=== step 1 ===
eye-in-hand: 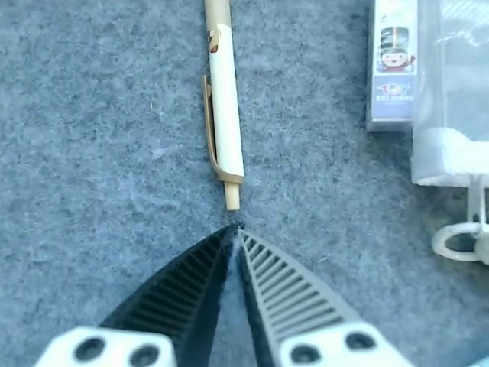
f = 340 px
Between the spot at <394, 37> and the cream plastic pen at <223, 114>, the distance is 72 mm.
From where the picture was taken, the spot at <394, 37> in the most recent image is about 132 mm away.
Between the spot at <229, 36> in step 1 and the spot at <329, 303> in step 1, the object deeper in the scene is the spot at <229, 36> in step 1.
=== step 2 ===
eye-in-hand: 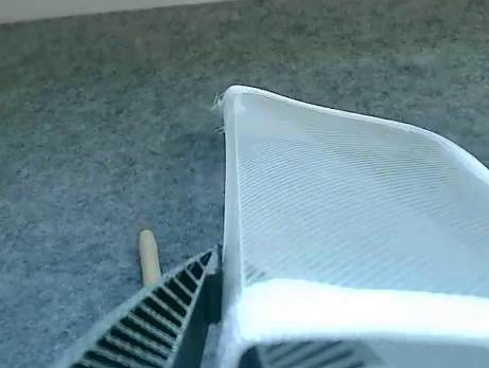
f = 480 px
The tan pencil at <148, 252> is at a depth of 283 mm.
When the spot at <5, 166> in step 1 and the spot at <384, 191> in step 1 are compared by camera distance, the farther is the spot at <5, 166> in step 1.
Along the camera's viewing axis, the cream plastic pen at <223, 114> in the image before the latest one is 144 mm out.
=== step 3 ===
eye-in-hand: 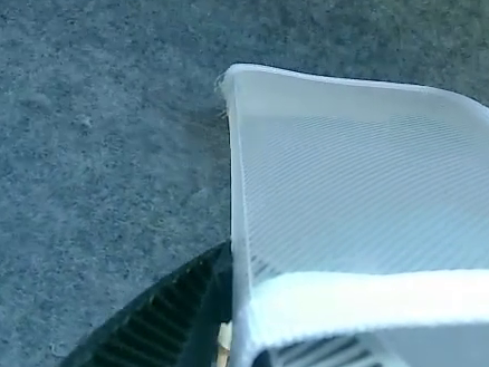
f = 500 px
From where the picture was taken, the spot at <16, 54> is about 306 mm away.
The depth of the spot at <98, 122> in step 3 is 305 mm.
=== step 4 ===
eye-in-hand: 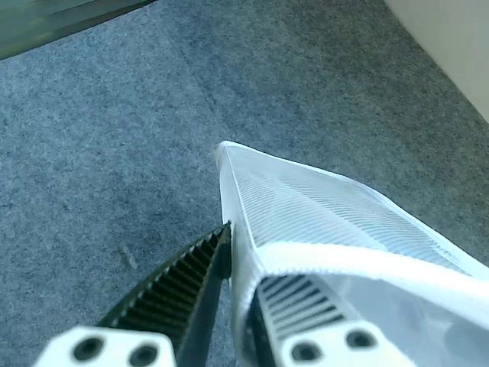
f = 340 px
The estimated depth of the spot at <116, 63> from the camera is 414 mm.
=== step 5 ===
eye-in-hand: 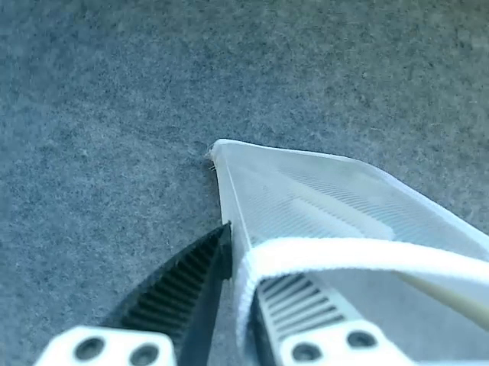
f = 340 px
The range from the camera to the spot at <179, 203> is 297 mm.
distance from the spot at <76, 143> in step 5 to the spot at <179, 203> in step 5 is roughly 103 mm
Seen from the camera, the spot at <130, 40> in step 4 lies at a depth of 428 mm.
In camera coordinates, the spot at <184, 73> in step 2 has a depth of 408 mm.
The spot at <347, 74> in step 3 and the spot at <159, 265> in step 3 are 164 mm apart.
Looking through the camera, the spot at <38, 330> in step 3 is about 295 mm away.
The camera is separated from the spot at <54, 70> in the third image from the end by 306 mm.
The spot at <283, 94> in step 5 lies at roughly 301 mm from the camera.
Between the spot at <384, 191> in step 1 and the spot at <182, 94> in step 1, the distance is 97 mm.
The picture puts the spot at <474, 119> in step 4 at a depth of 452 mm.
